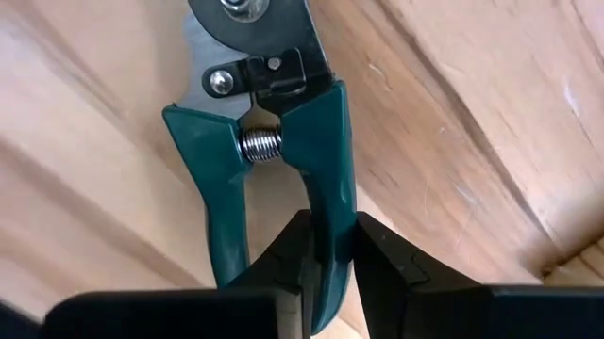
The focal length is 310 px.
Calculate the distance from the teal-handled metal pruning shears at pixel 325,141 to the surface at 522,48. 6.5 cm
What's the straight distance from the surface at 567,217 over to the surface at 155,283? 18.4 cm
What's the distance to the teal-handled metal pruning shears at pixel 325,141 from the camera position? 8.8 cm
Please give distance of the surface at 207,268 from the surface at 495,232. 12.7 cm
